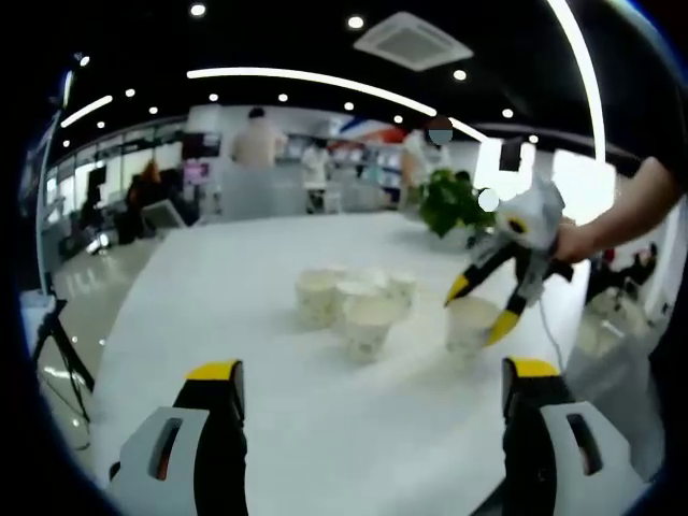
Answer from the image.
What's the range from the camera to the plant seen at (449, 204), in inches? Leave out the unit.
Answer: 28.6
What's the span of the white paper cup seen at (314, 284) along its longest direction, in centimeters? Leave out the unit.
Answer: 9.8
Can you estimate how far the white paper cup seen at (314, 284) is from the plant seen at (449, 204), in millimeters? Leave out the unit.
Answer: 568
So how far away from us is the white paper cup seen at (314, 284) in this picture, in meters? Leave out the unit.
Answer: 0.354
